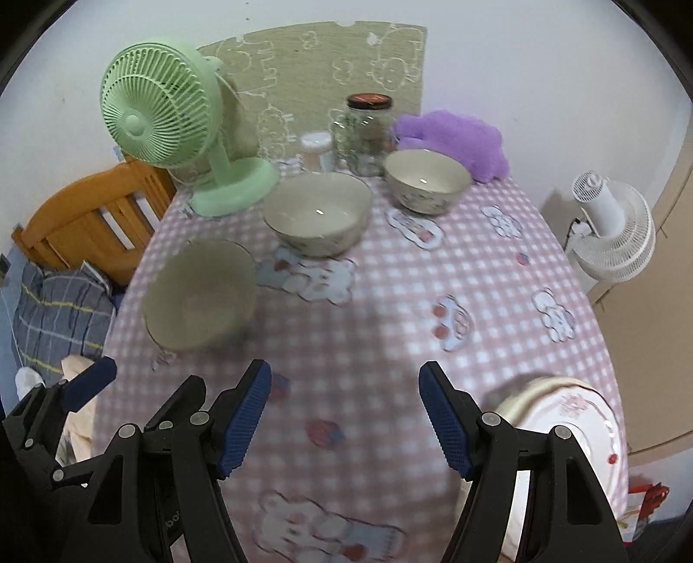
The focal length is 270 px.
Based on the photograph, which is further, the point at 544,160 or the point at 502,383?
the point at 544,160

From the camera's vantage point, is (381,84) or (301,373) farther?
(381,84)

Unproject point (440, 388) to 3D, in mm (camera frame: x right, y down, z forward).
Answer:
(36, 34, 92)

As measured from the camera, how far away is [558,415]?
6.72 inches

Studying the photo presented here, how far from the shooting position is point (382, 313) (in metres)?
0.29

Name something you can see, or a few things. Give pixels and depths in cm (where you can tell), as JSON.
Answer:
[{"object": "bench", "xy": [160, 185], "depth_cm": 45.8}, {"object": "white floral plate", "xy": [576, 429]}]

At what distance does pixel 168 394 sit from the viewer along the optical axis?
0.24 metres

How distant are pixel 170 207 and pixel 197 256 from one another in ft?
0.95

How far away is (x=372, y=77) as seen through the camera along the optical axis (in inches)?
14.06

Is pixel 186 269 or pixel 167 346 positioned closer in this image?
pixel 167 346

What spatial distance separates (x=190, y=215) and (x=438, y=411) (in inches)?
18.86

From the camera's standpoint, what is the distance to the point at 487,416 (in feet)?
0.24

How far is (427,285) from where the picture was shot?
0.30 metres

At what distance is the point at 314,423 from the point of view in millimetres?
225

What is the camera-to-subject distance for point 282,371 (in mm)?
254

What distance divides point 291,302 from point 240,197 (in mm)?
225

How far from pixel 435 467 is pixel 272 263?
0.30 metres

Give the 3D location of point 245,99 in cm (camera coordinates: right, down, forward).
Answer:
(-18.4, -36.9, 37.3)
